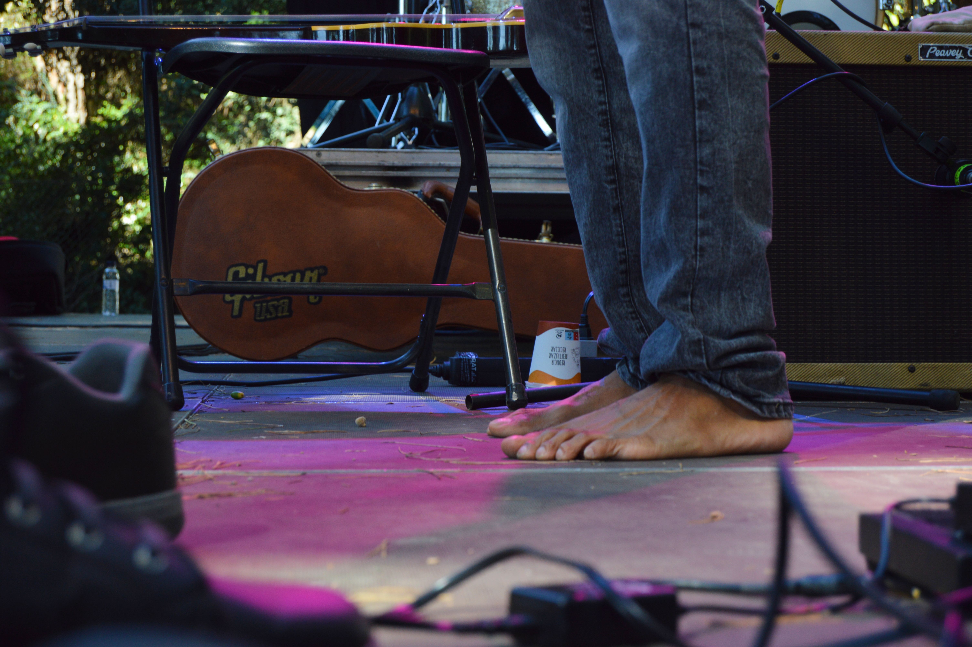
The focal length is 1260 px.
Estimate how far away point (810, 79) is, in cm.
199.3
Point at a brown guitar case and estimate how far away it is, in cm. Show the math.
Position in the image: (341, 247)
Edges: (175, 238), (586, 294)
Apparent size = √((586 − 175)² + (294 − 238)²) = 415 px
True size ≈ 83.0 cm
Distance from the camera = focal length × true size / apparent size = 1260 × 83.0 / 415 = 252.0 cm
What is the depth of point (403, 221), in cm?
257.9
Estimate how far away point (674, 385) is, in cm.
140.6
